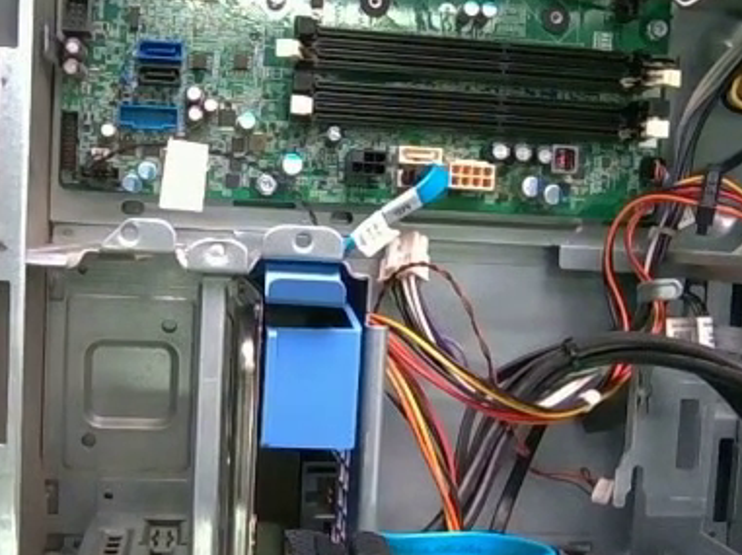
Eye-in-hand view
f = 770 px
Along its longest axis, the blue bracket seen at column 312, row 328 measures 1.6 in.
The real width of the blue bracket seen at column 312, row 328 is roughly 0.8 in.
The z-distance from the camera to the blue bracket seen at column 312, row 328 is 6.5 in.
